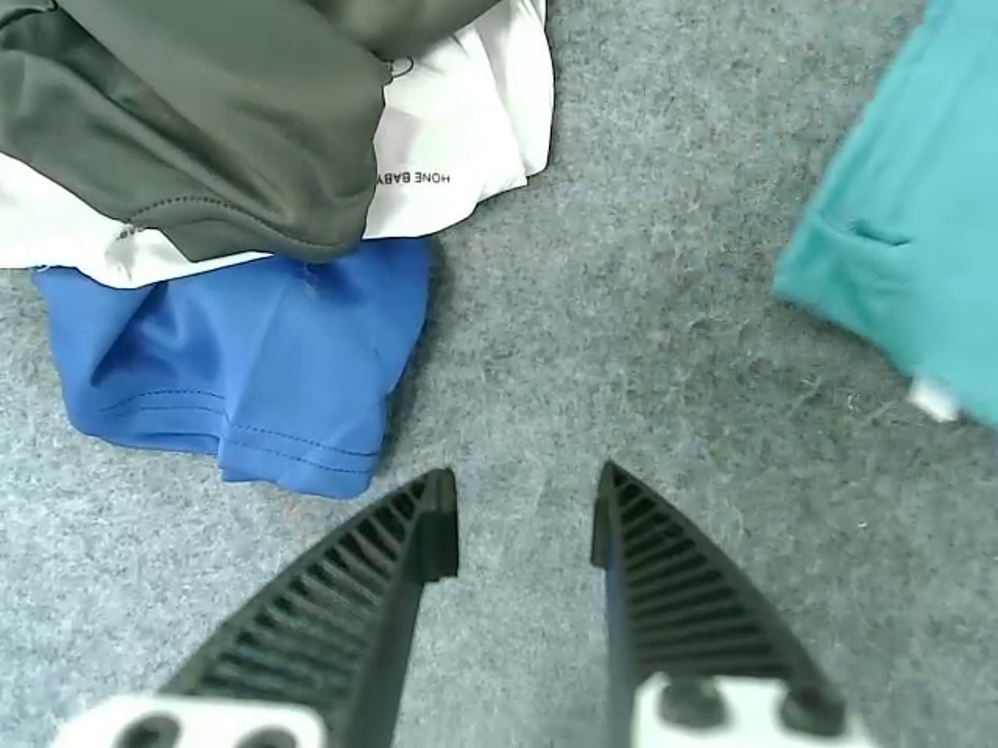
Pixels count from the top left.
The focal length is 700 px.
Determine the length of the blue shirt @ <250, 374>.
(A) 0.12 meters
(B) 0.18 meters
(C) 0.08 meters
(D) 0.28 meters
(A)
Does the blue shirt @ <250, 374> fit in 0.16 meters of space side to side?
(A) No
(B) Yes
(B)
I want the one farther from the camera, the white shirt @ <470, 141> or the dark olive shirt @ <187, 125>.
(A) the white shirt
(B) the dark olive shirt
(A)
